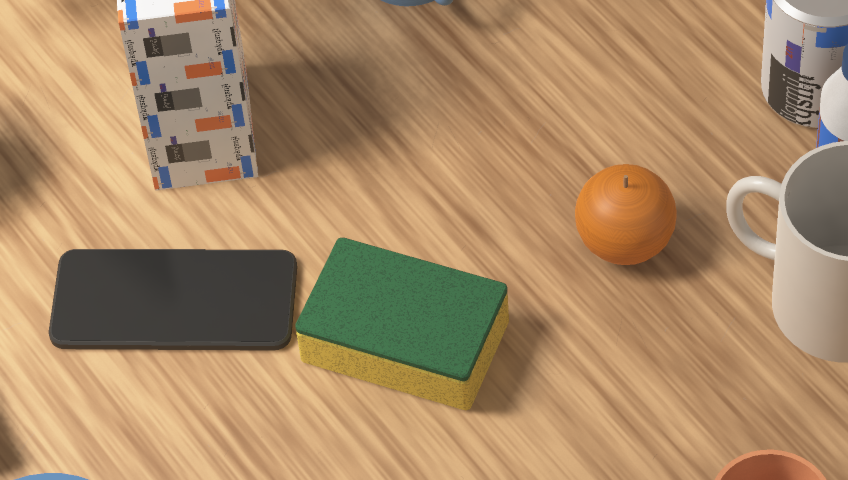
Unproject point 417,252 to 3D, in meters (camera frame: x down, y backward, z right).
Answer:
(0.008, -1.840, -0.004)

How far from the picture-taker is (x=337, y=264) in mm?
1789

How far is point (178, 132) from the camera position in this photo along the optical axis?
183.4 cm

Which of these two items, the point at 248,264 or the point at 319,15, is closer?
the point at 248,264

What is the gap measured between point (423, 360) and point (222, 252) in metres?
0.171

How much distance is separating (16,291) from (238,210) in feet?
0.495

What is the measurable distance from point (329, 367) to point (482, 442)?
10.8cm

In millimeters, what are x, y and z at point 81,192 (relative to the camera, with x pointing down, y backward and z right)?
(-31, -1882, -222)

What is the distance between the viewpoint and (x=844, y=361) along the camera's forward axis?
1772 millimetres

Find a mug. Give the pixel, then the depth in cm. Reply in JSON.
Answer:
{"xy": [798, 262], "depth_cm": 171.6}

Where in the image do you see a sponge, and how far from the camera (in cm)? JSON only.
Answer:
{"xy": [403, 323], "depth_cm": 176.1}

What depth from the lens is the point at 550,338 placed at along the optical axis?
179.6 centimetres

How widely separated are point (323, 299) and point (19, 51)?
32.3cm

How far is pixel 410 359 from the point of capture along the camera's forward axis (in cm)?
174.5

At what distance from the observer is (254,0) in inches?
77.59

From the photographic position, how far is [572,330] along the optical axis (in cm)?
179.8

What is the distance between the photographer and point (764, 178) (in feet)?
5.718
